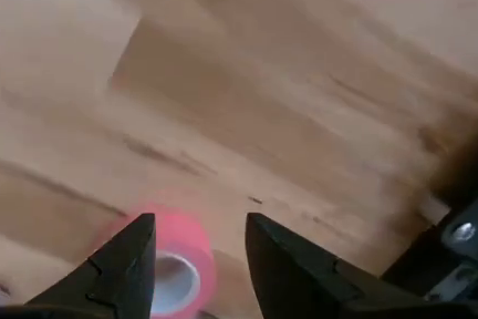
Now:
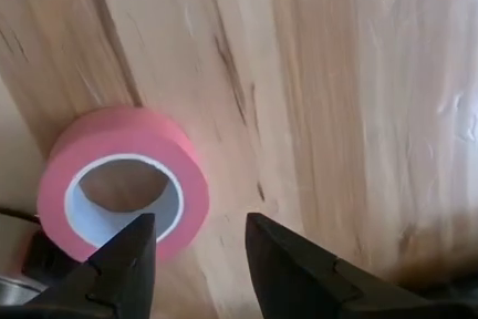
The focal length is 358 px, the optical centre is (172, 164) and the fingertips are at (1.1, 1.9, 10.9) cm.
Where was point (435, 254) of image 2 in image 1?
[474, 128]
